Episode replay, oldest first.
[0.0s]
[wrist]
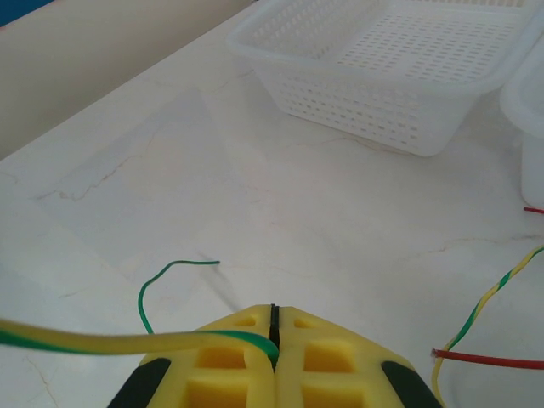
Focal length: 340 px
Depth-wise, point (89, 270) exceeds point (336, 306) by 3.0 in.
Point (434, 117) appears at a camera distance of 10.1 in.
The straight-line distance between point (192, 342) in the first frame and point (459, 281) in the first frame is 9.2 in.
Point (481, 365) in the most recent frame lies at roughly 8.2 in from the camera.
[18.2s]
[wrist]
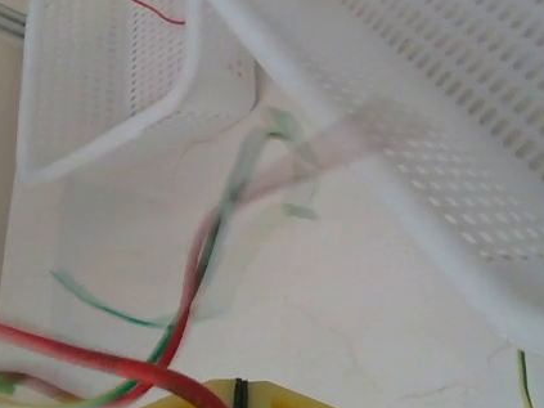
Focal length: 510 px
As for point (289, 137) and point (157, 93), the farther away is point (157, 93).
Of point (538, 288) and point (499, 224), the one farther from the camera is point (499, 224).
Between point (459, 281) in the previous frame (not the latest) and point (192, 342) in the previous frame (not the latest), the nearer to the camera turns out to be point (192, 342) in the previous frame (not the latest).
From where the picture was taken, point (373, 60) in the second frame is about 13.3 in away.
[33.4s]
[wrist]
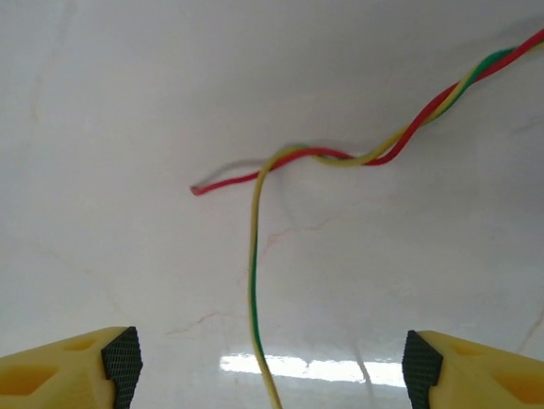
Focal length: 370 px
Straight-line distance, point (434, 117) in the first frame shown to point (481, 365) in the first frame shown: 6.9 in.
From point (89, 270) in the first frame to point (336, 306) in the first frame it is 9.5 in.
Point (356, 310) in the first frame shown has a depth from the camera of 9.7 in.
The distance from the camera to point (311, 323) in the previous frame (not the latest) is 13.8 in.
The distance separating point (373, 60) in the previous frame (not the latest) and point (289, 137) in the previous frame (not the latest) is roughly 3.5 in.
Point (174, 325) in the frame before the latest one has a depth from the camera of 17.4 in.
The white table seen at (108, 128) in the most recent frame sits 7.7 in from the camera.
